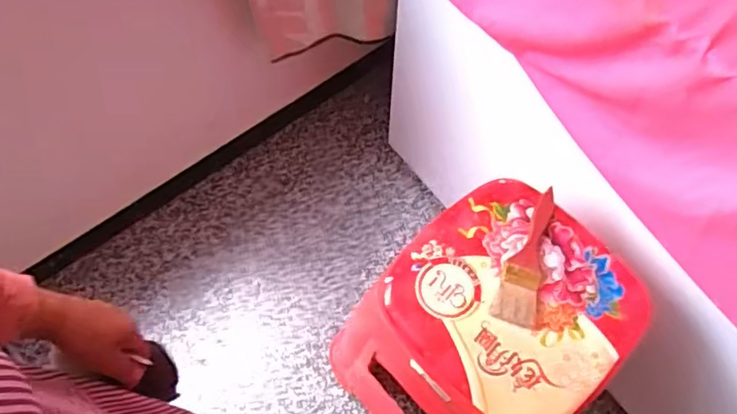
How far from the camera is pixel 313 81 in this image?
4.479ft

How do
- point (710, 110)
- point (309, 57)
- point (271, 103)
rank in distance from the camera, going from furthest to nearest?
point (271, 103) → point (309, 57) → point (710, 110)

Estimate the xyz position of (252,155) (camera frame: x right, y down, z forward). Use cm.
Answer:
(-29.0, -12.8, 149.3)

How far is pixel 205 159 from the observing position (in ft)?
4.59

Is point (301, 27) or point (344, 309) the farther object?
point (344, 309)

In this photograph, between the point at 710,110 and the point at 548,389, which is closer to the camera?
the point at 710,110

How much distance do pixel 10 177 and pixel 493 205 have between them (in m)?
0.95

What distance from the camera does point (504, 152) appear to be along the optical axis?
137.4cm

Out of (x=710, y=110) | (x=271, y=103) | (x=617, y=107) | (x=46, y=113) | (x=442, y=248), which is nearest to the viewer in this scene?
(x=710, y=110)

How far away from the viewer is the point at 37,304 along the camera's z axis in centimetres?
49.3

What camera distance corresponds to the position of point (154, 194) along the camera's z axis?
1.38 metres

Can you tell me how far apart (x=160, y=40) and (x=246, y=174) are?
0.49 metres

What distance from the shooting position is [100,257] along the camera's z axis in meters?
1.37

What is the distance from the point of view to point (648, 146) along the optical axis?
2.300 ft

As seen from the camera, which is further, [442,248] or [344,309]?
[344,309]

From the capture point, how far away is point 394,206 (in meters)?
1.45

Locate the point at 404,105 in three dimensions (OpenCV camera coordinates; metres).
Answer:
(0.084, -0.235, 1.382)

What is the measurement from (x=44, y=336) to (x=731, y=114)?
66.5cm

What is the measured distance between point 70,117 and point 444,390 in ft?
2.84

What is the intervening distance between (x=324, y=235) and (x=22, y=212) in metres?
0.64

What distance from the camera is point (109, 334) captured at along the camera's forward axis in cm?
55.0

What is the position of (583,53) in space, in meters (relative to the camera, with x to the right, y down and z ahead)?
(0.248, -0.178, 0.692)

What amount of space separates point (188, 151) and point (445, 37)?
0.61 meters
